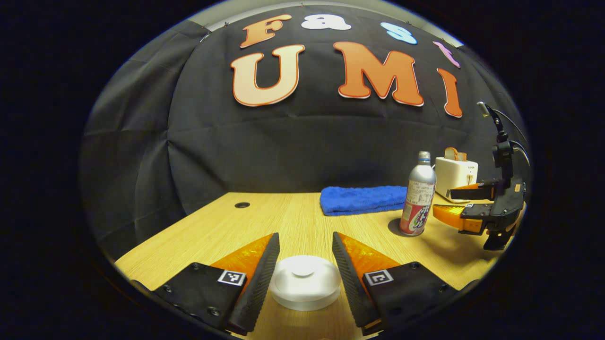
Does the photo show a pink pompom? Nope
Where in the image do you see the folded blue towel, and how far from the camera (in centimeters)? 364,199, 43 cm
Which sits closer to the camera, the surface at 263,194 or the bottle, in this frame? The bottle
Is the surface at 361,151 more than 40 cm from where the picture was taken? Yep
